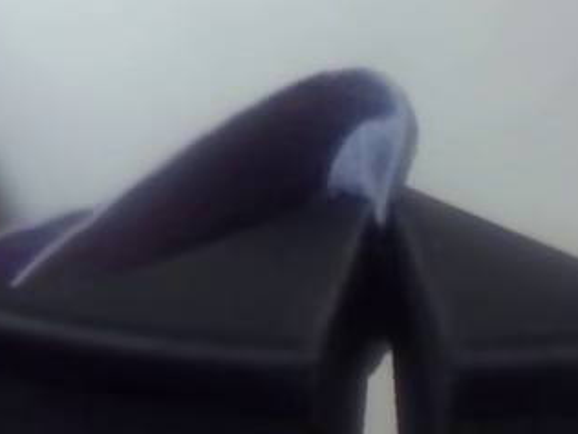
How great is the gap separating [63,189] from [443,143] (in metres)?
0.537

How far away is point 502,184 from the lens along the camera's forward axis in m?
0.680

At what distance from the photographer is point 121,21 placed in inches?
30.89

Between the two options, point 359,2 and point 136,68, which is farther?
point 136,68

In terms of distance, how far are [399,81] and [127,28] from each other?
0.366 metres

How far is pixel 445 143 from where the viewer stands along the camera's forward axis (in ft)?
2.259

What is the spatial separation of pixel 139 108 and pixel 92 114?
0.264ft

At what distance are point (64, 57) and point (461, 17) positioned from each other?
1.774ft

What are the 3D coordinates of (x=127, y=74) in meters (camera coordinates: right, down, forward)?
(-0.216, -0.178, 0.798)

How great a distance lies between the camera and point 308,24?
2.313 feet

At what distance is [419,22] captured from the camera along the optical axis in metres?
0.664

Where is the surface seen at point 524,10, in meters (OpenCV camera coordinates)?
(0.256, -0.220, 0.624)

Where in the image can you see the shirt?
(260, 149)

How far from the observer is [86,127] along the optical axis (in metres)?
0.838

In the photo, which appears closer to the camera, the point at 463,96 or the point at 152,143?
the point at 463,96

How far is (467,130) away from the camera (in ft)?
2.222

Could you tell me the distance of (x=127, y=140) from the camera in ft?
2.688
